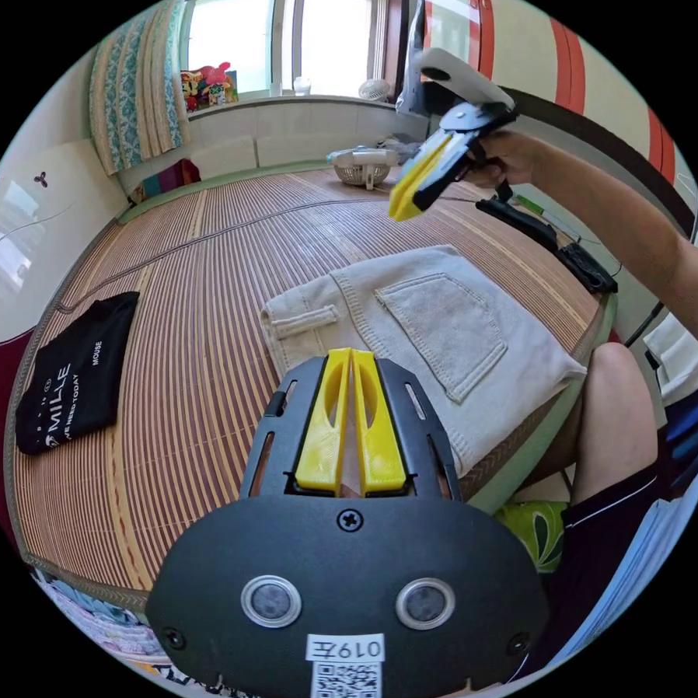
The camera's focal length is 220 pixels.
Taking depth into account, the surface at (x=271, y=162) and the surface at (x=395, y=322) are 199.7 cm apart.
Taking depth into account, the surface at (x=177, y=193) and the surface at (x=215, y=417) are 175.3 cm apart.
Measured from the camera, the surface at (x=395, y=322) is 30.3 cm away.
distance from the surface at (x=164, y=428) to the surface at (x=244, y=391) is roughly 14.6 cm
The surface at (x=177, y=193) lies at roughly 102.8 cm from the camera.
Looking through the camera, the surface at (x=239, y=462) is about 23.9 cm away.
Between the surface at (x=271, y=162) and the surface at (x=215, y=417), the one closer to the camera is the surface at (x=215, y=417).
The distance from the camera to the surface at (x=164, y=428) is 24.6 cm.
